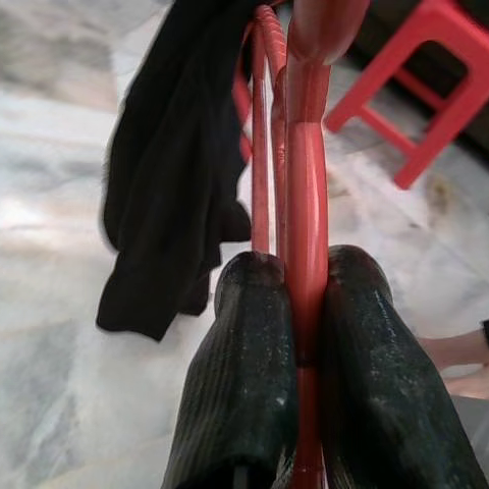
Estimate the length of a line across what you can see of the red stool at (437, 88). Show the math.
Physical size ≈ 29.4 cm
Edges: (386, 46), (472, 117)
Size in pixels = √((472 - 386)² + (117 - 46)²) = 112 px
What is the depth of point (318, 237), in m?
0.080
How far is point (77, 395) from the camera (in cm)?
69.6
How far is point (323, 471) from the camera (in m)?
0.072
